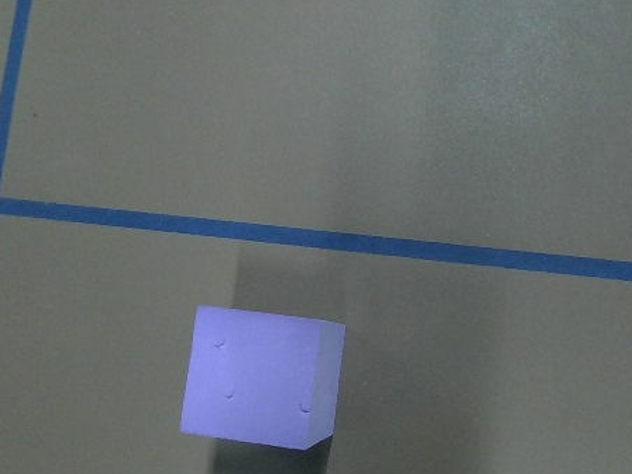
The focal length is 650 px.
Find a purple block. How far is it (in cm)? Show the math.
Pixel: (262, 379)
Opposite edges: (189, 369), (337, 388)
Size in the image = sqrt((337 - 189)**2 + (388 - 369)**2) = 149 px
Physical size ~ 7.6 cm
Distance from the camera = focal length * physical size / size in the image = 650 * 7.6 / 149 = 33.2 cm
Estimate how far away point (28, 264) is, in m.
0.386
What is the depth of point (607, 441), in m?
0.337
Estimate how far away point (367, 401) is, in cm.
35.4
